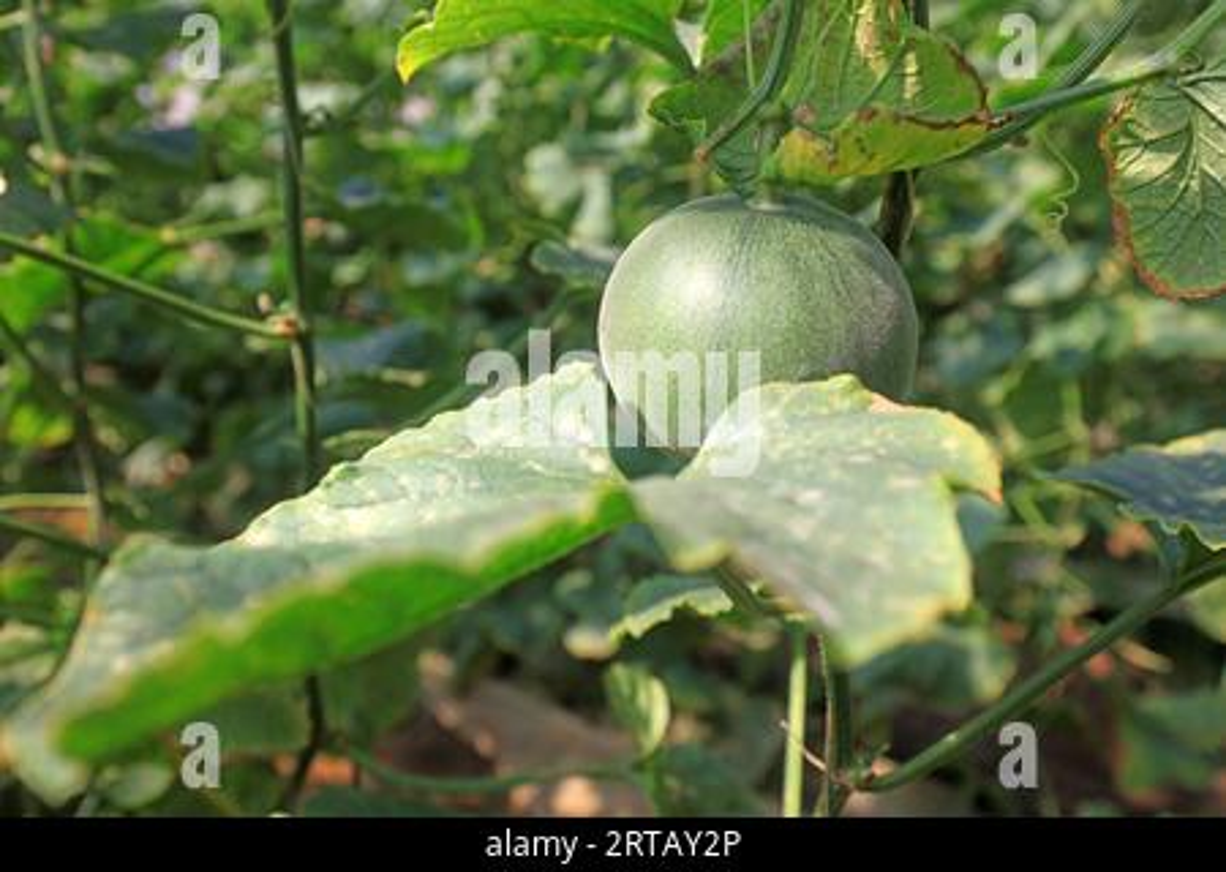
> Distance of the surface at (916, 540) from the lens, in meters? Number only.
0.641
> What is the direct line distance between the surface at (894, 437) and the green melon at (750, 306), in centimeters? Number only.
9.3
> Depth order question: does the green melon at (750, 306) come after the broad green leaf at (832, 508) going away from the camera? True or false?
true
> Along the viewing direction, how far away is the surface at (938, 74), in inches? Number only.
30.9
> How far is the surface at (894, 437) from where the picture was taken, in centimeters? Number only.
70.2
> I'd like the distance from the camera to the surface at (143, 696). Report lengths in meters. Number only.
0.580
